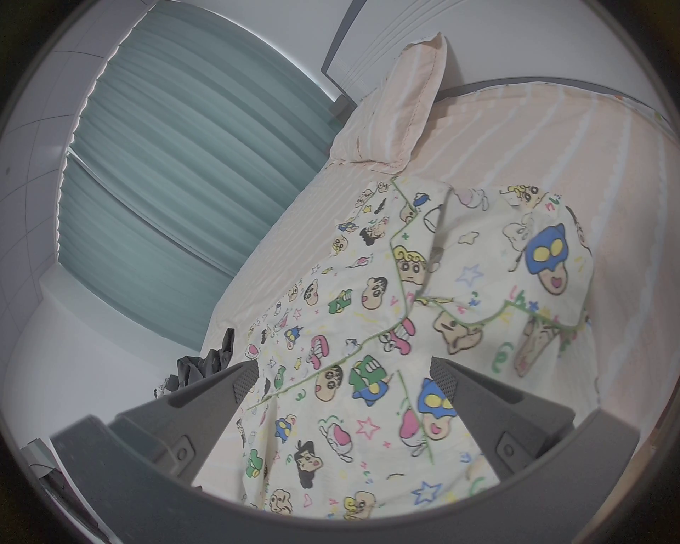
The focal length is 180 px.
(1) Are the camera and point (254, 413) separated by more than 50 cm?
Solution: No.
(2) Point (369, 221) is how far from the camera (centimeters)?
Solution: Point (369, 221) sits about 31.8 cm away.
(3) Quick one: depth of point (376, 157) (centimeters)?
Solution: The depth is 42.9 cm.
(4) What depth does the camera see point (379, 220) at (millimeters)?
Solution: Around 297 mm.
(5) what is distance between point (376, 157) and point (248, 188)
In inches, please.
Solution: That's roughly 48.9 in.
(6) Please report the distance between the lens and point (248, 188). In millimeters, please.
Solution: Its depth is about 1287 mm.
